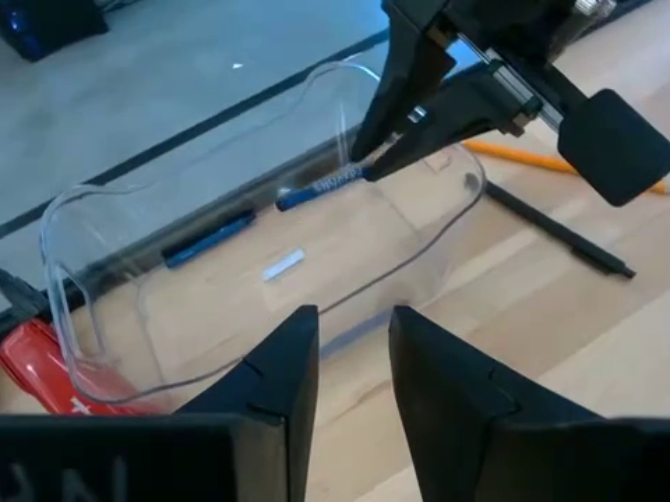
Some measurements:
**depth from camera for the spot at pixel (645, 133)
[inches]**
about 6.9 in

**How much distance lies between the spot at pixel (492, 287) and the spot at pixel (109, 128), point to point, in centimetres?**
about 196.0 cm

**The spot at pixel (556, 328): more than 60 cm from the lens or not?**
no

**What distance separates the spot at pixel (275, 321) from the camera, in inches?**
about 13.6 in

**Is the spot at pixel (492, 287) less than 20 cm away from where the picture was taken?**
no

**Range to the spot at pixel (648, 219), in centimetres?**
about 35.8 cm

